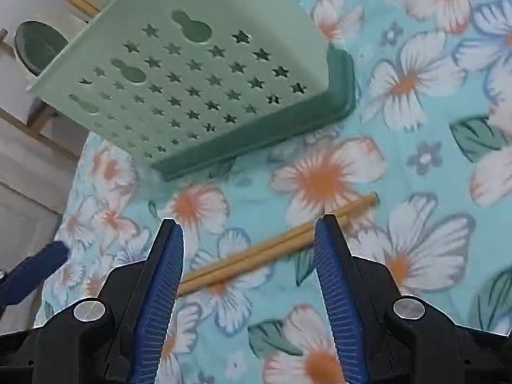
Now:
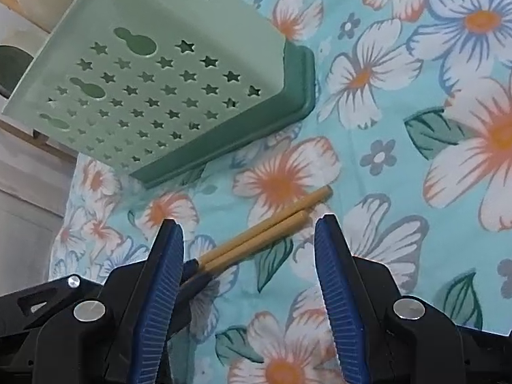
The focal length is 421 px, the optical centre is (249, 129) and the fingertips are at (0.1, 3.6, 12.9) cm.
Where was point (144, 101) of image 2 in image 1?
[186, 89]
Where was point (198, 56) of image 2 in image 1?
[252, 48]
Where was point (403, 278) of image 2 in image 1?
[452, 270]
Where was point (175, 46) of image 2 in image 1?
[232, 35]
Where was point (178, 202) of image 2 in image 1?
[208, 194]
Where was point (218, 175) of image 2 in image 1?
[254, 169]
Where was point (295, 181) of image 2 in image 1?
[338, 177]
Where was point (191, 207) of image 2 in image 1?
[222, 199]
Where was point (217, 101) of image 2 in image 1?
[261, 95]
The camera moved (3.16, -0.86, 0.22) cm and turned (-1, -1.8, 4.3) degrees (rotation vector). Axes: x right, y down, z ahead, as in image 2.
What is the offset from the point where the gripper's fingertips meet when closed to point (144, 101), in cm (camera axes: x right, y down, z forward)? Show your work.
Match in image 1: (186, 89)
Lens distortion: small
With the camera's turn undone = (186, 89) rotated by (1, 1.8, -4.3) degrees = (196, 86)
Parallax in x = 196 - 144 = 52 px
Pixels from centre = 196 - 249 = -53 px
Depth = (focal length × move right - pixels from centre × move ahead) / parallax = (421 × 3.16 - (-53) × 0.22) / 52 = (1330.36 - (-11.66)) / 52 = 1342.02 / 52 = 25.8 cm
Right of the camera ≈ -6.6 cm
Down from the camera ≈ -1.8 cm
From the fingertips = (right, down, depth) - fingertips = (-6.6, -1.8, 25.8) - (0.1, 3.6, 12.9) = (-6.7, -5.4, 12.9) cm
Between the fingers? no
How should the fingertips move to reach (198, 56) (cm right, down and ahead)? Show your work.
Match in image 1: (252, 48)
Lens distortion: small
With the camera's turn undone = (252, 48) rotated by (1, 1.8, -4.3) degrees = (259, 40)
Parallax in x = 259 - 198 = 61 px
Pixels from centre = 259 - 249 = 10 px
Depth = (focal length × move right - pixels from centre × move ahead) / parallax = (421 × 3.16 - 10 × 0.22) / 61 = (1330.36 - 2.2) / 61 = 1328.16 / 61 = 21.8 cm
Right of the camera = (x - centre x) × depth / focal length = (198 - 249) × 21.8 / 421 = -2.6 cm
Down from the camera = (y - centre y) × depth / focal length = (56 - 129) × 21.8 / 421 = -3.8 cm
From the fingertips = (right, down, depth) - fingertips = (-2.6, -3.8, 21.8) - (0.1, 3.6, 12.9) = (-2.7, -7.4, 8.9) cm
Between the fingers? no
